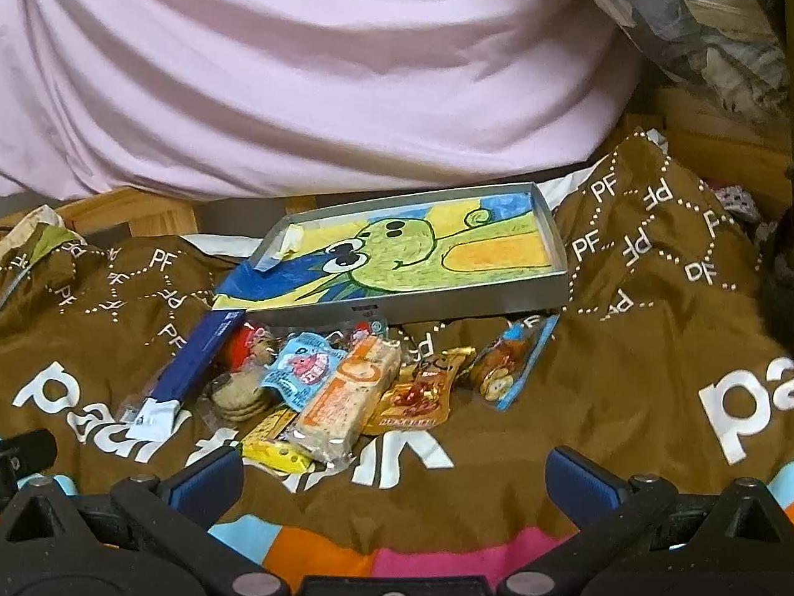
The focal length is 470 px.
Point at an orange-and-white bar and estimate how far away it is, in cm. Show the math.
Location: (349, 401)
Endpoints: (324, 384), (373, 411)
Span in pixels = √((373 − 324)² + (411 − 384)²) = 56 px
Physical span ≈ 3.8 cm
Distance = focal length × physical span ÷ span in pixels = 470 × 3.8 ÷ 56 = 31.9 cm
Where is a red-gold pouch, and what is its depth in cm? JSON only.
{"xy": [418, 401], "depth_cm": 33.6}
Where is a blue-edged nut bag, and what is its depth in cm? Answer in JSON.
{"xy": [511, 369], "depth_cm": 30.7}
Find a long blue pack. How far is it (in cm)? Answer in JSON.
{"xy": [196, 366], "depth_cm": 37.3}
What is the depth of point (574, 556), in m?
0.062
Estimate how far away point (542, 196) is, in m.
0.518
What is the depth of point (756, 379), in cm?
25.0
